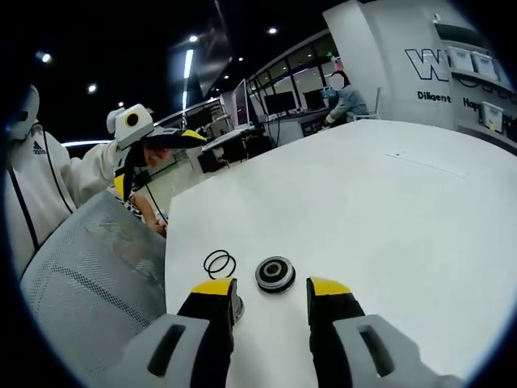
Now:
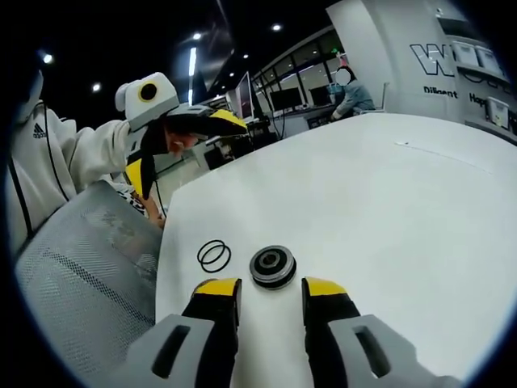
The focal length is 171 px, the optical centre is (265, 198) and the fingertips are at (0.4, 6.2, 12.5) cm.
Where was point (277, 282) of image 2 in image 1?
[279, 288]
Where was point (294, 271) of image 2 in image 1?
[294, 279]
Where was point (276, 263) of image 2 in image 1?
[278, 273]
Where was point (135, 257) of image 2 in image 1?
[134, 262]
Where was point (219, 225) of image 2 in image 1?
[219, 234]
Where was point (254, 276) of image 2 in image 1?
[259, 283]
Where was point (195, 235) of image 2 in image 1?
[198, 244]
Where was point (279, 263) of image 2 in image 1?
[281, 272]
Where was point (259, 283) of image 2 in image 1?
[264, 289]
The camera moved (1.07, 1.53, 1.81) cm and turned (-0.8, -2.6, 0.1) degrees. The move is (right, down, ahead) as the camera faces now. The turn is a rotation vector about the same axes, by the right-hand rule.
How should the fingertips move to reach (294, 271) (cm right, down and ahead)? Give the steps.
Match in image 1: (294, 279)
Lens distortion: small
Corrected for the turn = (294, 279) rotated by (0.8, 2.6, -0.1) degrees = (302, 277)
Shift in x = 302 - 294 = 8 px, too small to triangulate
Depth: about 14.0 cm
Right of the camera: about 2.5 cm
Down from the camera: about 6.4 cm
Offset = (right, down, depth) - fingertips = (2.5, 6.4, 14.0) - (0.4, 6.2, 12.5) = (2.1, 0.2, 1.5) cm
Is that point where the fingertips would close? maybe
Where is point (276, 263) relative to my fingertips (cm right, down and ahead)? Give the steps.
Match in image 1: (278, 273)
Lens distortion: small
Corrected for the turn = (278, 273) rotated by (0.8, 2.6, -0.1) degrees = (286, 270)
Shift in x = 286 - 276 = 10 px
Pixels from centre = 286 - 265 = 21 px
Depth = (focal length * move right - pixels from centre * move ahead) / shift = (171 * 1.07 - 21 * 1.81) / 10 = (182.97 - 38.01) / 10 = 144.96 / 10 = 14.5 cm
Right of the camera: about 1.0 cm
Down from the camera: about 5.8 cm
Offset = (right, down, depth) - fingertips = (1.0, 5.8, 14.5) - (0.4, 6.2, 12.5) = (0.6, -0.4, 2.0) cm
Is that point where the fingertips would close? no
